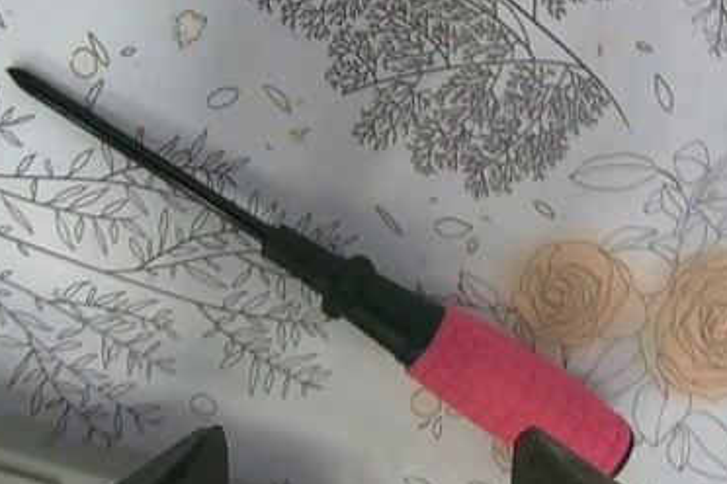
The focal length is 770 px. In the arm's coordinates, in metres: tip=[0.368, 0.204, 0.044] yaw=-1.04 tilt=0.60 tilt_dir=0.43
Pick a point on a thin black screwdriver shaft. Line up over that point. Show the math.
Thin black screwdriver shaft: at (26, 82)
Where the gripper would land: (357, 375)
Error right in the image ≈ -0.070 m
Error up in the image ≈ 0.069 m
Image right, in the arm's axes = (cos(yaw), sin(yaw)) = (cos(-1.04), sin(-1.04)) = (0.506, -0.862)
Image up, in the arm's axes = (-sin(yaw), cos(yaw)) = (0.862, 0.506)
Move = error right × image right + error up × image up = -0.070 × (0.506, -0.862) + 0.069 × (0.862, 0.506) = (0.024, 0.095) m
Goal = tip + move = (0.368, 0.204) + (0.024, 0.095) = (0.392, 0.299) m
Length of the move = √(0.024² + 0.095²) = 0.098 m
Lined up already (within 0.02 m)? 0.098 ≥ 0.02, so no
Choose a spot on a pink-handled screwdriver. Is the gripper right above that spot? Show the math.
Pink-handled screwdriver: at (473, 365)
Where the gripper would land: (357, 375)
Error right in the image ≈ 0.026 m
Error up in the image ≈ 0.008 m
Image right, in the arm's axes = (cos(yaw), sin(yaw)) = (cos(-1.04), sin(-1.04)) = (0.506, -0.862)
Image up, in the arm's axes = (-sin(yaw), cos(yaw)) = (0.862, 0.506)
Move = error right × image right + error up × image up = 0.026 × (0.506, -0.862) + 0.008 × (0.862, 0.506) = (0.020, -0.018) m
Goal = tip + move = (0.368, 0.204) + (0.020, -0.018) = (0.388, 0.186) m
Length of the move = √(0.020² + (-0.018)²) = 0.027 m
Lined up (within 0.02 m)? 0.027 ≥ 0.02, so no
